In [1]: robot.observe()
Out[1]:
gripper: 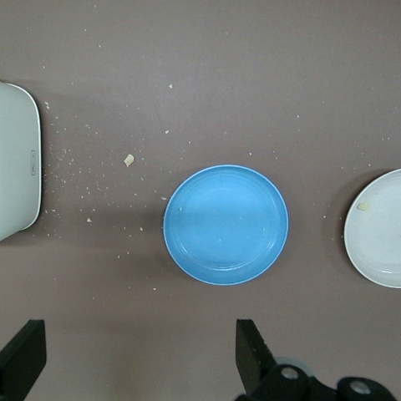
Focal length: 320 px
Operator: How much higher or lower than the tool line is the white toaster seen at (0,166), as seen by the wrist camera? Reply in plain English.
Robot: The up/down offset of the white toaster seen at (0,166) from the tool axis, in the gripper frame, is 88mm up.
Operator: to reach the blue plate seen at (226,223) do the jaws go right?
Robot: yes
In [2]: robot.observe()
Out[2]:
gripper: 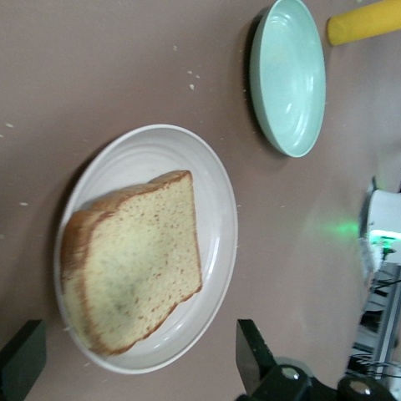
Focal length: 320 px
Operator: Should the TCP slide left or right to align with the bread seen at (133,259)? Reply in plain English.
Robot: To reach the bread seen at (133,259), the hand has to go left.
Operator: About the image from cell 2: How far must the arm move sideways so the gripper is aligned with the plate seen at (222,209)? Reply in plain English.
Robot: For the fingers to line up with the plate seen at (222,209), the hand should shift 72mm to the right.
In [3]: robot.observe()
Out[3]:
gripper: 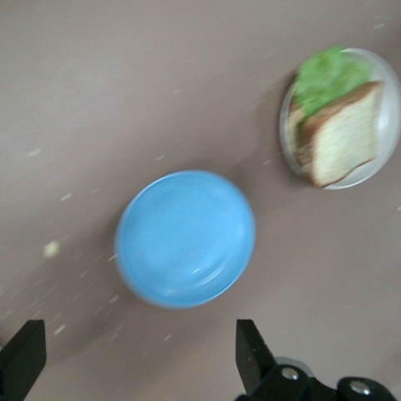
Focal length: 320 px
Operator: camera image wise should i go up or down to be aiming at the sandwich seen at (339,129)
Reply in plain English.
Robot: To point straight at the sandwich seen at (339,129), the robot's hand shifts in its camera picture up.
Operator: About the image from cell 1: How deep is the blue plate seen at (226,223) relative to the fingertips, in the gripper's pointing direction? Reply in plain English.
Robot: Along where the gripper points, the separation between its tips and the blue plate seen at (226,223) is 370mm.
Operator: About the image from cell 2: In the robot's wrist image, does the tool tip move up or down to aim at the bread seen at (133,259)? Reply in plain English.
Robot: To aim directly at the bread seen at (133,259), the end effector must shift, in its own camera frame, up.
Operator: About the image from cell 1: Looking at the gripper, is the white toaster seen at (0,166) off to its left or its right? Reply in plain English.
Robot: Relative to my fingers, the white toaster seen at (0,166) is on my left.
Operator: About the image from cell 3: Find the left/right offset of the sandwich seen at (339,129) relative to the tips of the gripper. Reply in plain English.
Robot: I need to move sideways to line up with the sandwich seen at (339,129), and the move is 245mm to the right.
